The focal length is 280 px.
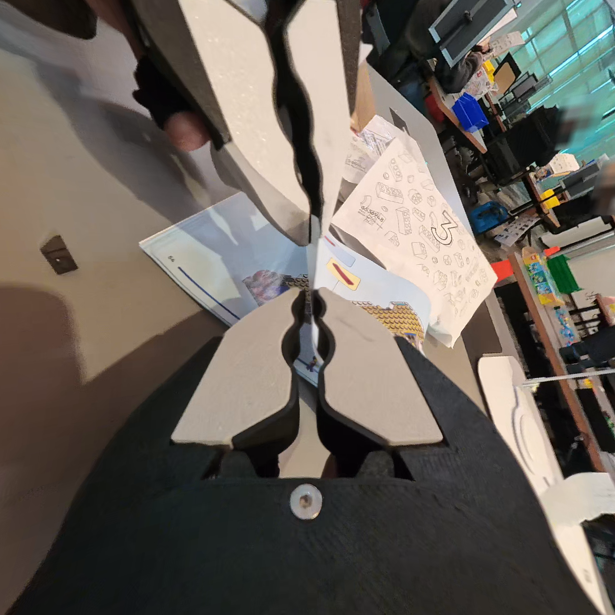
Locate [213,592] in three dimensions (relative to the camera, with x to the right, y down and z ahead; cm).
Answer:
(-1.3, 4.1, 4.0)

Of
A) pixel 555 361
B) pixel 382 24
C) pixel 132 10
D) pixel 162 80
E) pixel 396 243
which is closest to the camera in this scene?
pixel 132 10

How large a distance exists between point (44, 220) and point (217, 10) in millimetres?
119

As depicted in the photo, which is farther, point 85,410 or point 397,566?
point 85,410

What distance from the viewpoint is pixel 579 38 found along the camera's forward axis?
185.08 inches

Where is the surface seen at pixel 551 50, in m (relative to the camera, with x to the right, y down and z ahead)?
(4.372, -4.595, 4.896)

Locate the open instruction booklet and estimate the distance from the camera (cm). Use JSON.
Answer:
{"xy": [210, 250], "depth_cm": 18.0}

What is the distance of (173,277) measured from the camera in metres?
0.161

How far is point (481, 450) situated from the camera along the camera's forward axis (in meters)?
0.061

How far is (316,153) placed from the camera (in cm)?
12.4

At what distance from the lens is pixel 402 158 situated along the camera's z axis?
11.09 inches

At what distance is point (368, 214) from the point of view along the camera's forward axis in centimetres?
26.0

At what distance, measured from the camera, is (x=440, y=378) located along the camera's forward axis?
3.10 inches

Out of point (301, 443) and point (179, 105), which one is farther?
point (301, 443)

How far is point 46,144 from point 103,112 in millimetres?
44

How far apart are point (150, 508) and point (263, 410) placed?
0.029 meters

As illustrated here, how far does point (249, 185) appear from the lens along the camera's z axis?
116 mm

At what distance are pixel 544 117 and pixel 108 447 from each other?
4.216 metres
